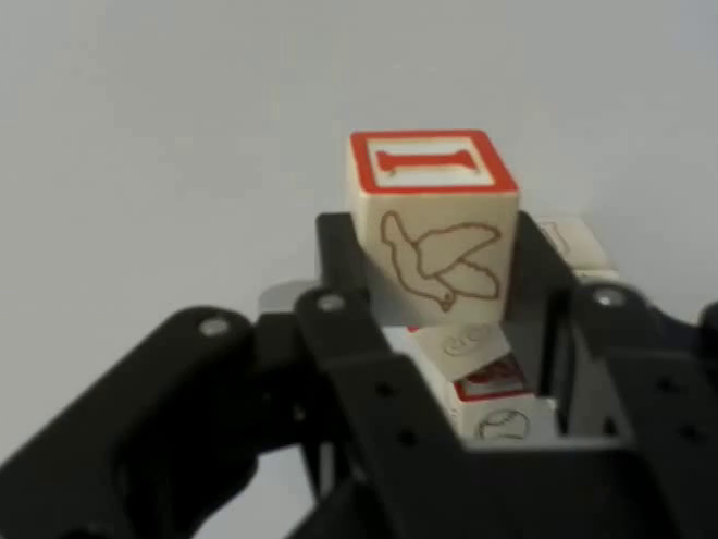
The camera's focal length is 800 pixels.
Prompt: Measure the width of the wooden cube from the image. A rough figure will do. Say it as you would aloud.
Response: Three centimetres

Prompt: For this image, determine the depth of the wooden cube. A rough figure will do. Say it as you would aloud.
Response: Fifteen centimetres

